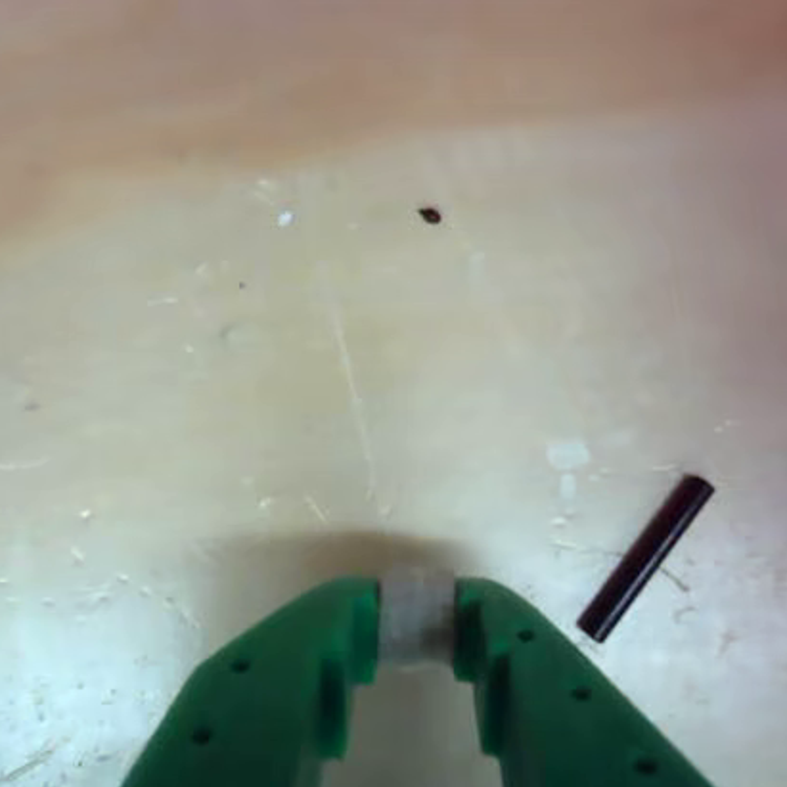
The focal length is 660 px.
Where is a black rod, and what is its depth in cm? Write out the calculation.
Position in the image: (644, 558)
Edge pixels: (588, 634), (703, 476)
Size in the image = √((703 − 588)² + (634 − 476)²) = 195 px
Physical size ≈ 4.4 cm
Distance = focal length × physical size / size in the image = 660 × 4.4 / 195 = 14.9 cm
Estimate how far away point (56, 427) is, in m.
0.15
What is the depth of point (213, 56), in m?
0.16
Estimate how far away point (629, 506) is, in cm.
14.9
